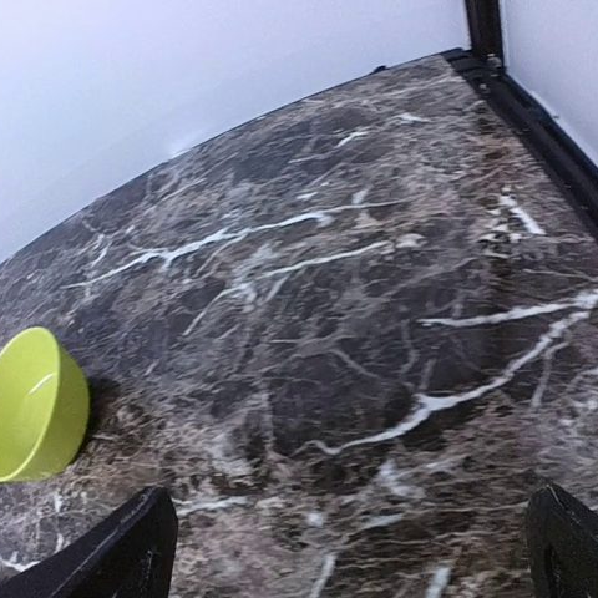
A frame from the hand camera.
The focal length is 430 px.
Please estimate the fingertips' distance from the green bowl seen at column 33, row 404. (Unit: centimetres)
30.4 centimetres
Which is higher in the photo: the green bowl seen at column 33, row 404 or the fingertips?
the green bowl seen at column 33, row 404
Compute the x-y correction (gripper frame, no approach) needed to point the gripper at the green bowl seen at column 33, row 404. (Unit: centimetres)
left by 25.0 centimetres; down by 10.1 centimetres
